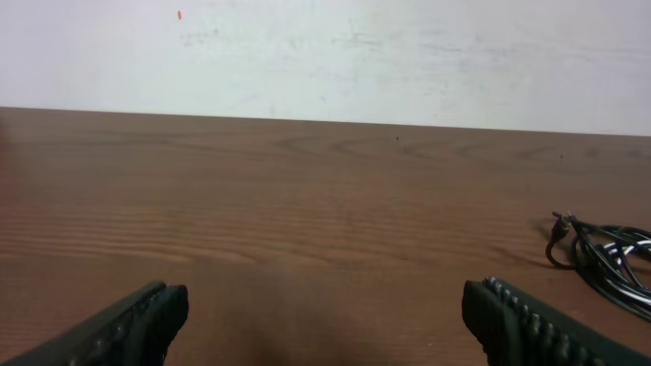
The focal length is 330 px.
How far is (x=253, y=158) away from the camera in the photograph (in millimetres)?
486

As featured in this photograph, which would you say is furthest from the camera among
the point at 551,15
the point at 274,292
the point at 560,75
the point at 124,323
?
the point at 560,75

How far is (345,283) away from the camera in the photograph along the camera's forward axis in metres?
0.304

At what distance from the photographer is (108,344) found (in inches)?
2.52

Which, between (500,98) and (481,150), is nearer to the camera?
(481,150)

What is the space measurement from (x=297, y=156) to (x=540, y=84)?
457 millimetres

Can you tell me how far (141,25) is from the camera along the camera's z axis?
52.0 centimetres

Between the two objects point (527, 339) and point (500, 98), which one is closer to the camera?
point (527, 339)

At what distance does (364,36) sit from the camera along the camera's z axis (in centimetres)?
53.7

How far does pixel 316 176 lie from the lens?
453 mm

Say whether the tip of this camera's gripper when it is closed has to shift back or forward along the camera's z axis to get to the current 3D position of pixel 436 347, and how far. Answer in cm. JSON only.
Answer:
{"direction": "forward", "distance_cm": 16.1}

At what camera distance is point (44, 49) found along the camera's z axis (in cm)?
53.5

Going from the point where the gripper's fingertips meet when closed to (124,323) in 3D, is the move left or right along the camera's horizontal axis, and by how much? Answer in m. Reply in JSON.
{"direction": "left", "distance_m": 0.042}

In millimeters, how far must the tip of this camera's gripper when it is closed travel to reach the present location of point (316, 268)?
226

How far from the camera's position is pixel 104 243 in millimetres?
327

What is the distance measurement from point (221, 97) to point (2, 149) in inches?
12.43

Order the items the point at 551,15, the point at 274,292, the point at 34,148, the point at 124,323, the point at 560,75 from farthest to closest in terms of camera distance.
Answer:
the point at 560,75 > the point at 551,15 > the point at 34,148 > the point at 274,292 > the point at 124,323

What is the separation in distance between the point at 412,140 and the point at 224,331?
1.401ft

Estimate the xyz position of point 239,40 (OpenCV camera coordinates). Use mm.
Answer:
(-144, -233, 535)

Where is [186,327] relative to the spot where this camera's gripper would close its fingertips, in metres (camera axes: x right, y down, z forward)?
(-0.110, 0.080, 0.162)

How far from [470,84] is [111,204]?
579mm

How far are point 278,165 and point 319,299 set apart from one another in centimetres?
23.4

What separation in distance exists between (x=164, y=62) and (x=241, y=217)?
348mm

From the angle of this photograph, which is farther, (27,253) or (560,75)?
(560,75)

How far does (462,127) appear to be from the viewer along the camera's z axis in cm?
62.7

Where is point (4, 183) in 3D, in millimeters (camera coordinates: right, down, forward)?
(-394, 0, 398)

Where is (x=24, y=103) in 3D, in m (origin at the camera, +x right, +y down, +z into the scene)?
(-0.539, -0.142, 0.581)
